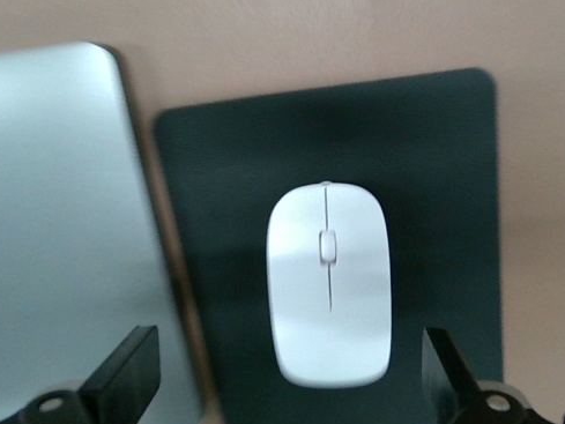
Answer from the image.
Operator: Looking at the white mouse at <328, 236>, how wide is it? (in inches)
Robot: 2.4in
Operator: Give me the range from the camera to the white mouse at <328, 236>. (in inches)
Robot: 8.5in
